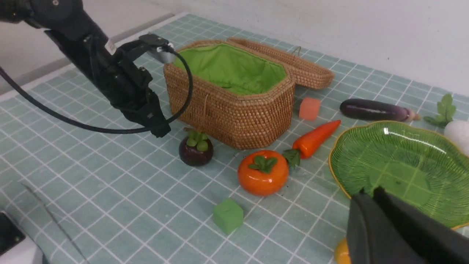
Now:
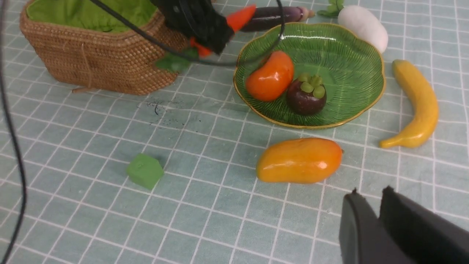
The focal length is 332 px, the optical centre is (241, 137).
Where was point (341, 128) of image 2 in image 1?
hidden
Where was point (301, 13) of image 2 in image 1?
[407, 114]
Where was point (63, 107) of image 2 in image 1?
[173, 139]
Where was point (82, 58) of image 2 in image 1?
[204, 103]
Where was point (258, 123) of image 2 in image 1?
[343, 205]
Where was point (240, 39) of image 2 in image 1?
[342, 122]
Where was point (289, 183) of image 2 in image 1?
out of view
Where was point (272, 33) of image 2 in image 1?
[375, 126]
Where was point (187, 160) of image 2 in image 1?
[267, 219]
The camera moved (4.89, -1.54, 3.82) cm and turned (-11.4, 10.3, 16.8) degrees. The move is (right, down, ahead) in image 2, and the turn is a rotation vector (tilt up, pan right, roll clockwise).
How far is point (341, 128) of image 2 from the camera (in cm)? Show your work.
In image 1: hidden, so can't triangulate
Depth ~ 52.9 cm
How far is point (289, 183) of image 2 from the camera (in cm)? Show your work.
In image 1: out of view, so can't triangulate
Depth ~ 48.1 cm
